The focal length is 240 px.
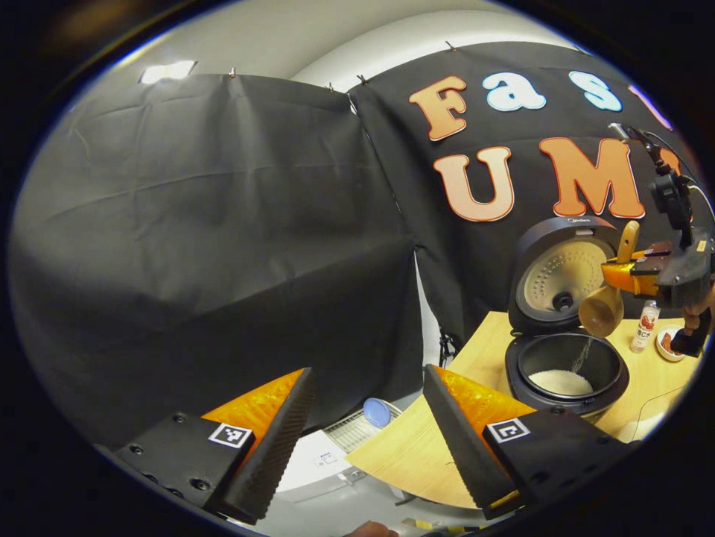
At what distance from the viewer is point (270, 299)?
63.6 centimetres

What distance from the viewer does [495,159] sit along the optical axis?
2.227 ft

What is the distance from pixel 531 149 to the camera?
54.9cm

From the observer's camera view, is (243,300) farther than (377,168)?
No

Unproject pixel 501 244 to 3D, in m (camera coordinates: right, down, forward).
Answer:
(0.564, -0.111, 0.806)

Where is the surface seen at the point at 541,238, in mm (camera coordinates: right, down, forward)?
(261, -51, 263)

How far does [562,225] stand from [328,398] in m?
1.109

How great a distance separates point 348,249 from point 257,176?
0.432 m

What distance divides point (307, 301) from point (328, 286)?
97 millimetres

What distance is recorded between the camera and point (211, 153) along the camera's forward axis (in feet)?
1.718

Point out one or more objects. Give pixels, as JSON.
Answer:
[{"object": "open rice cooker", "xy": [565, 369]}, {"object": "wooden spoon", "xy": [602, 309]}]

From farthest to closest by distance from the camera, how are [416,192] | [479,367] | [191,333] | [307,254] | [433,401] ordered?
[416,192], [307,254], [479,367], [191,333], [433,401]

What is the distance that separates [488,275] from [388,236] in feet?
1.607

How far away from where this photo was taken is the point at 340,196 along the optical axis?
870mm

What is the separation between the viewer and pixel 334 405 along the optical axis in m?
0.996

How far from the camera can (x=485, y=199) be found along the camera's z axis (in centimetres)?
79.2

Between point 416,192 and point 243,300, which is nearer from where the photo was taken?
point 243,300

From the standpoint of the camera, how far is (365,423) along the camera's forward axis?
123.8 cm
